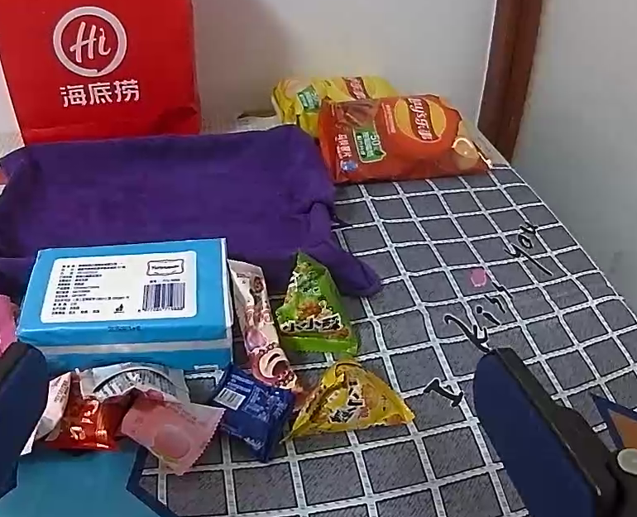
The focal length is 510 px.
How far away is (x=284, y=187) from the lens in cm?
53.6

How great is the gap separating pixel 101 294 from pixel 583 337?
397 millimetres

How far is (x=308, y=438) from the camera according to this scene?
1.098ft

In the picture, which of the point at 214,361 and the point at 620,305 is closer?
the point at 214,361

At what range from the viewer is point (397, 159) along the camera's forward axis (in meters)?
0.550

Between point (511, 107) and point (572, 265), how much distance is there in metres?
0.378

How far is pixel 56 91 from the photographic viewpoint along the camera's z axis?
50.5 centimetres

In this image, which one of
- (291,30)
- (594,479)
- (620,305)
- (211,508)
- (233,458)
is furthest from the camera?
(291,30)

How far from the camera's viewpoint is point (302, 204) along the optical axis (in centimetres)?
49.0

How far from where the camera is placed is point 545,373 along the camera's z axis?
377 millimetres

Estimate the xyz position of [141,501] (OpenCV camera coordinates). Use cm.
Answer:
(-10.7, 15.8, 28.4)

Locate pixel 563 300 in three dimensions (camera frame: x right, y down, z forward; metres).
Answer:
(0.229, 0.043, 0.436)

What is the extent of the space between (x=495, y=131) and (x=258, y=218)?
1.618ft

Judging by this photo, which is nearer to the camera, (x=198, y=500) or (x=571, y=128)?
(x=198, y=500)

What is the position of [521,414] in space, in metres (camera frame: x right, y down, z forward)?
(0.041, 0.031, 0.093)

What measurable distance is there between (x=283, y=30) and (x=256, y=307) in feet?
1.415

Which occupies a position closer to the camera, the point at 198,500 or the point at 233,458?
the point at 198,500

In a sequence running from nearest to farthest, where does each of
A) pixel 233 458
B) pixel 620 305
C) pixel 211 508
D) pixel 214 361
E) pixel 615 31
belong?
pixel 211 508 < pixel 233 458 < pixel 214 361 < pixel 620 305 < pixel 615 31

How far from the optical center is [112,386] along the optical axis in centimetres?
29.7

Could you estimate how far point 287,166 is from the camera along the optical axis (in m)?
0.547

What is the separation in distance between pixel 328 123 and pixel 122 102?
0.239 meters

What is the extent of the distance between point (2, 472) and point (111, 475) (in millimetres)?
250

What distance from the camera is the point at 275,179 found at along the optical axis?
0.544 metres
